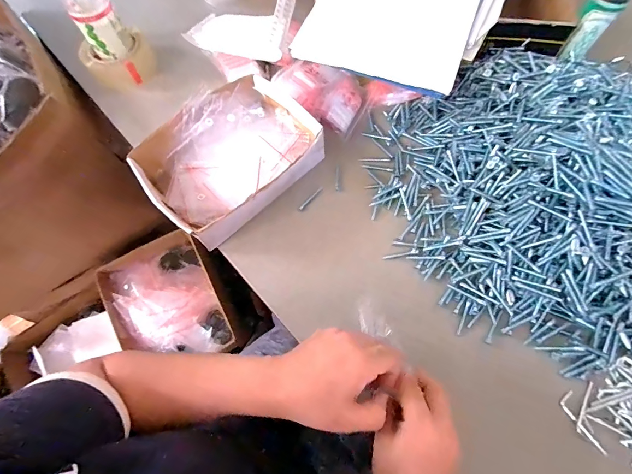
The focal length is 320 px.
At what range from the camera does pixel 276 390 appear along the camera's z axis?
0.881 feet

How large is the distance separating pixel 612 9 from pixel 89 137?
33.20 inches

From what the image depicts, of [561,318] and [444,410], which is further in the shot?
[561,318]

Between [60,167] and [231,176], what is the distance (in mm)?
342

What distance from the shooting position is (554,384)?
1.209 feet

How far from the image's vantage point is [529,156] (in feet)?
1.33

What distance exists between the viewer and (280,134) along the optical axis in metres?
0.49

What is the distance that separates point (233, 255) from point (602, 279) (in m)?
0.44

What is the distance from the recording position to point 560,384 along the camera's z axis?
36.7cm

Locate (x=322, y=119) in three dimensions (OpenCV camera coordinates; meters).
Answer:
(0.010, -0.186, 0.504)

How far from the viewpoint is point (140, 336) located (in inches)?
29.35

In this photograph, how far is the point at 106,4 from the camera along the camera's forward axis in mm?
492

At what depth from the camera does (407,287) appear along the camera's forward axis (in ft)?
1.36

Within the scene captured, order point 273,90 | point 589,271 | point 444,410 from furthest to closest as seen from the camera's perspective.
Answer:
1. point 273,90
2. point 589,271
3. point 444,410

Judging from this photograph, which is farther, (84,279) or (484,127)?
(84,279)

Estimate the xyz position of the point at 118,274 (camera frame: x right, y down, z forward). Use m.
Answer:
(-0.488, 0.094, 0.790)

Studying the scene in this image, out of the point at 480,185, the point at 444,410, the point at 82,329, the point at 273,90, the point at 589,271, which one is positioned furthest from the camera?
the point at 82,329

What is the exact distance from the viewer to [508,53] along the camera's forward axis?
0.49 metres

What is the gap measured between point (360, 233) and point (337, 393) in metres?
0.23

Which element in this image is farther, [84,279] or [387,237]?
[84,279]

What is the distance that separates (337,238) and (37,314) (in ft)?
2.71

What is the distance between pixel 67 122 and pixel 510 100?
0.67 m

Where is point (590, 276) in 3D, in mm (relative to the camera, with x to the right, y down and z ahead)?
(315, 45, 367)
